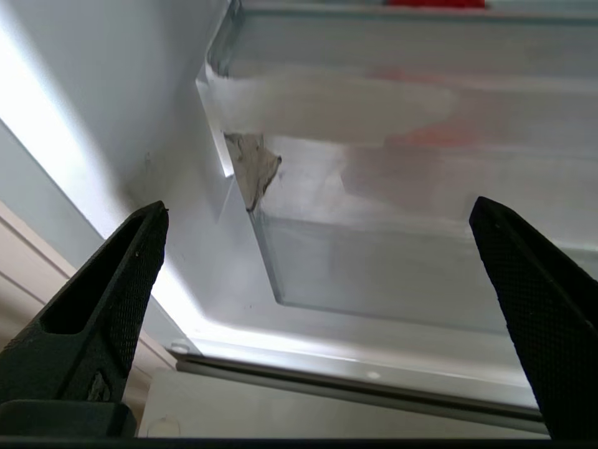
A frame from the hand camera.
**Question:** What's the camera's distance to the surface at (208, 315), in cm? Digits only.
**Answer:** 21.1

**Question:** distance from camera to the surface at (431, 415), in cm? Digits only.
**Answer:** 23.0

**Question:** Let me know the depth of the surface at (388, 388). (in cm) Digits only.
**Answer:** 23.9

